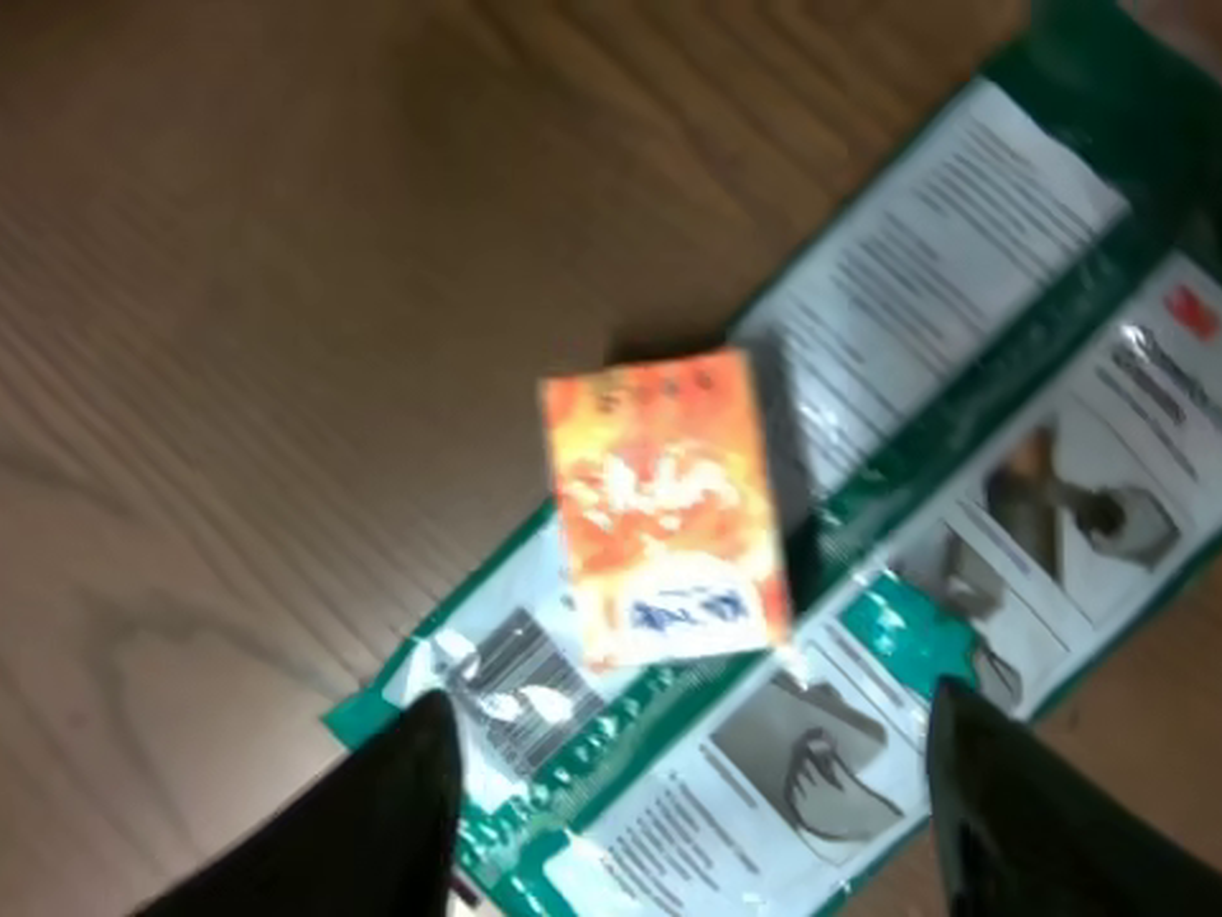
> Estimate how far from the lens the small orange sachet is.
20.8 centimetres
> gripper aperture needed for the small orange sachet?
5.5 centimetres
